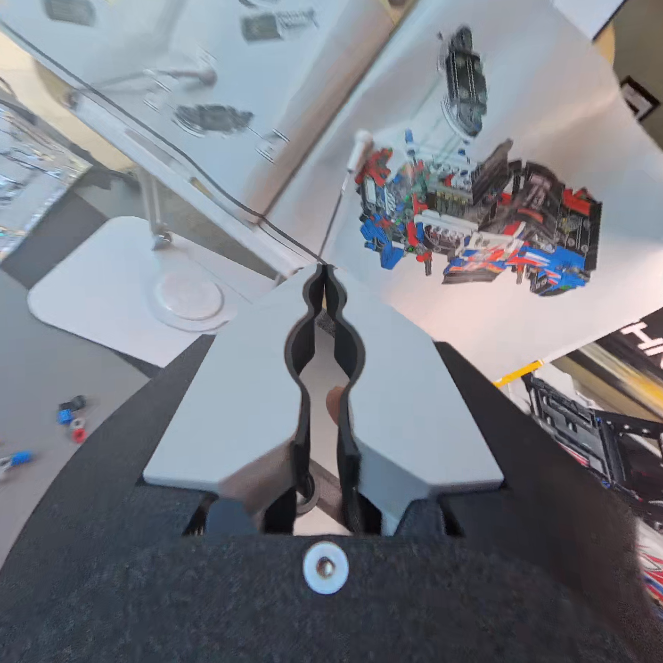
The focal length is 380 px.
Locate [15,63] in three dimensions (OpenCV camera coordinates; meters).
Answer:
(-0.473, -0.403, 0.529)

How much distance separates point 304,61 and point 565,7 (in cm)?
14.8

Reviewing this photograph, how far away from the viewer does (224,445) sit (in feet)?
0.233

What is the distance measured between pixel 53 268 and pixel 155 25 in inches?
9.03

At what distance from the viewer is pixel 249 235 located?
0.237 m

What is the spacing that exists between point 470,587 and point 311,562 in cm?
2.0

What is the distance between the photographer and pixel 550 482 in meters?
0.067

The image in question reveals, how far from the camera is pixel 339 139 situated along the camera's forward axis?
0.220 meters

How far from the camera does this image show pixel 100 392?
29.8 cm

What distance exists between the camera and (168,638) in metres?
0.046

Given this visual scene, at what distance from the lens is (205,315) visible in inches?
14.75

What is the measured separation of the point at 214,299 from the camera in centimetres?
39.2

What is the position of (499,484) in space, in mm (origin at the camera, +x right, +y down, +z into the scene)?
(28, 25, 66)

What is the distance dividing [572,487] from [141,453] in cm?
7.4

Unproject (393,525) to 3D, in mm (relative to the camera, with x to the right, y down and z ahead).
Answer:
(12, 38, 81)

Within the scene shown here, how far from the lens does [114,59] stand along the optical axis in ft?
0.727

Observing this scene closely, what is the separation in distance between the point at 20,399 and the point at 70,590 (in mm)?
286
